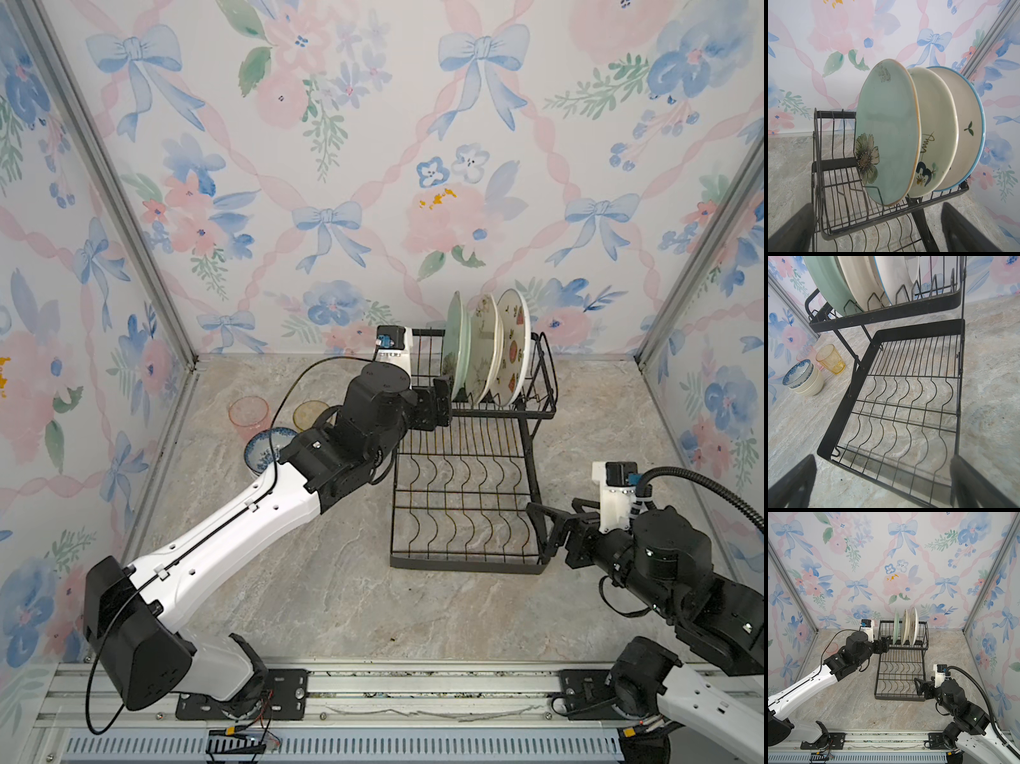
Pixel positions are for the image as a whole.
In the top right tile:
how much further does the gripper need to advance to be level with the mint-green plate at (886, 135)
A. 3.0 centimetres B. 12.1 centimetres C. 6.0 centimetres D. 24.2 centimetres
B

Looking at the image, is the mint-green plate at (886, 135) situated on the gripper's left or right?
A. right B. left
A

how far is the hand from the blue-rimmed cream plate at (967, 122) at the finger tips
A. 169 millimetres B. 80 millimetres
A

